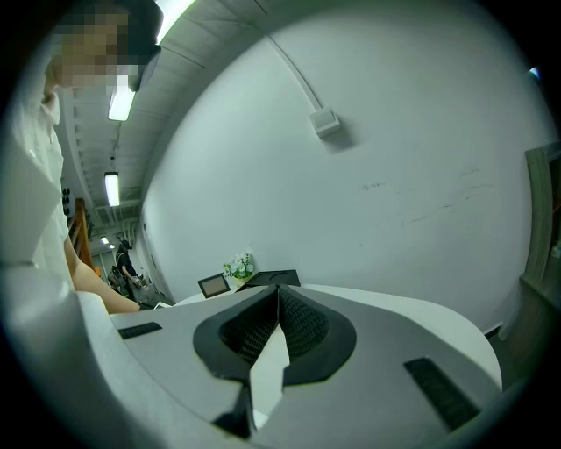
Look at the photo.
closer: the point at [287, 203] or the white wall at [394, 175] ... white wall at [394, 175]
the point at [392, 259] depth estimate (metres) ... 0.37
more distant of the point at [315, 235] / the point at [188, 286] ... point at [188, 286]
